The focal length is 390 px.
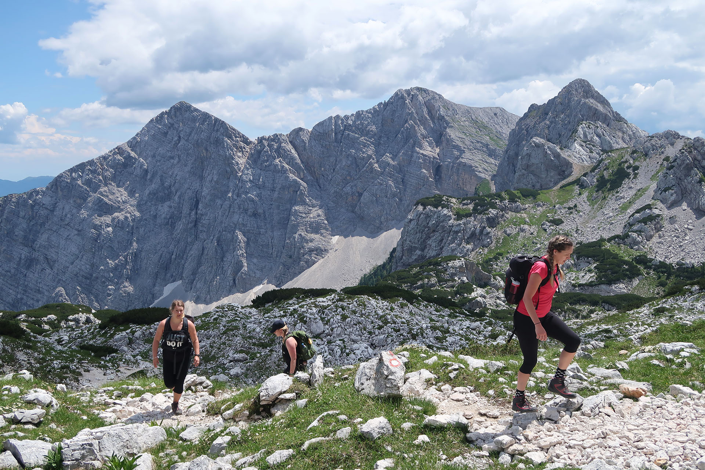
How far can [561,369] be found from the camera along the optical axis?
8719 millimetres

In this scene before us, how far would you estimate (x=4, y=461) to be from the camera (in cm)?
743

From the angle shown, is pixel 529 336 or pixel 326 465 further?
pixel 529 336

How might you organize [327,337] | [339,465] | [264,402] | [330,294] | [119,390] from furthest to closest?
[330,294] → [327,337] → [119,390] → [264,402] → [339,465]

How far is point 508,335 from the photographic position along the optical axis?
36.2m

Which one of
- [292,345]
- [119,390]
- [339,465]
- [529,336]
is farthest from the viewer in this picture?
[119,390]

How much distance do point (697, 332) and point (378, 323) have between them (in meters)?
21.3

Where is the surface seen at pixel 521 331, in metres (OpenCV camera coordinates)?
(3.59, 2.06, 8.25)

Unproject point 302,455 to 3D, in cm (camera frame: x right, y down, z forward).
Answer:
(-92, 406, 714)

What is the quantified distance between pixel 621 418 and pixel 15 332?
37.6 metres

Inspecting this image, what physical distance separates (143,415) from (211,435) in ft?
12.6

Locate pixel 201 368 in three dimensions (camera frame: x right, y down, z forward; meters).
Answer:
(-10.64, 9.40, 27.22)

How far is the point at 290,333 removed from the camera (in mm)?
12711

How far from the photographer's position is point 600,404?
26.6 feet

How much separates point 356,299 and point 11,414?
28.0 metres

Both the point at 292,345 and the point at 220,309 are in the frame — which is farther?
the point at 220,309

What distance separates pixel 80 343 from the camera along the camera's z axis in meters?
31.9

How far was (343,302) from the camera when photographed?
35500 mm

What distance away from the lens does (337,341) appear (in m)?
30.4

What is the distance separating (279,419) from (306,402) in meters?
0.79

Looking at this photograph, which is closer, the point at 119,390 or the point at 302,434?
the point at 302,434

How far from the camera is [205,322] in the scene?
33.7 m

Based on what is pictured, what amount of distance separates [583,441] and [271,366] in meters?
23.7
